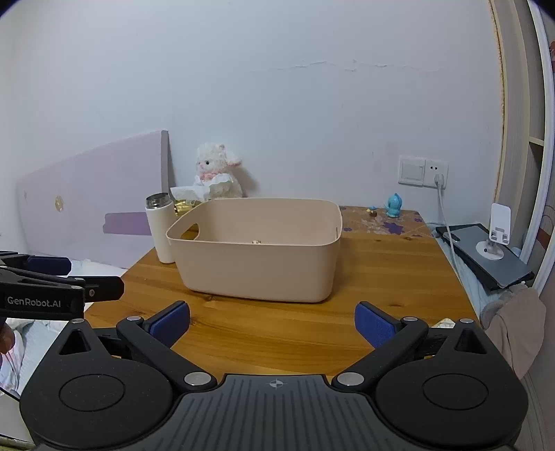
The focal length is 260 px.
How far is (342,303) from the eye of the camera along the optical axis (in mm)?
417

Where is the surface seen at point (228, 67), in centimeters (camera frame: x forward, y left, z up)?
(67.7, 14.8, 56.3)

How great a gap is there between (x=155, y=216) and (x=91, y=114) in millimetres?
847

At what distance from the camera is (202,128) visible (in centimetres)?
79.3

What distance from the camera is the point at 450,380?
4.9 centimetres

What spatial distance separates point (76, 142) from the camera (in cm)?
91.8

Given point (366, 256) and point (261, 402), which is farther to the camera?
point (366, 256)

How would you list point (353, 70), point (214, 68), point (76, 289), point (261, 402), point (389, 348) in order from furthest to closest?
1. point (214, 68)
2. point (353, 70)
3. point (76, 289)
4. point (389, 348)
5. point (261, 402)

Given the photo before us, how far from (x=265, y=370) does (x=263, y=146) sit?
2.209 feet

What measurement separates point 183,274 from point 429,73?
0.851 metres

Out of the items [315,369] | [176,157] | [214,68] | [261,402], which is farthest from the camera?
[176,157]

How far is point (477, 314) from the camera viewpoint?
45.4cm

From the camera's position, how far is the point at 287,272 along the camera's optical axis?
382 millimetres

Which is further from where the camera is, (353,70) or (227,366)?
(353,70)

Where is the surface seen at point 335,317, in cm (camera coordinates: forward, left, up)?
(38.8, -9.5, -11.4)

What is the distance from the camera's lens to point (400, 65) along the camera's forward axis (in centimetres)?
56.5

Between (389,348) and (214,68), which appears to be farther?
(214,68)

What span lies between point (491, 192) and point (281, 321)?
84.2 cm

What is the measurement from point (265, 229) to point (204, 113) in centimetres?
49.7

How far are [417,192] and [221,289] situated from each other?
0.674m

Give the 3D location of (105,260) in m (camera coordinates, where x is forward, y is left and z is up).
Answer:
(1.028, 0.794, -0.075)

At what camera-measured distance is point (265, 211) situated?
557 mm

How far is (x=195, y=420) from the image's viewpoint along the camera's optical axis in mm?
42
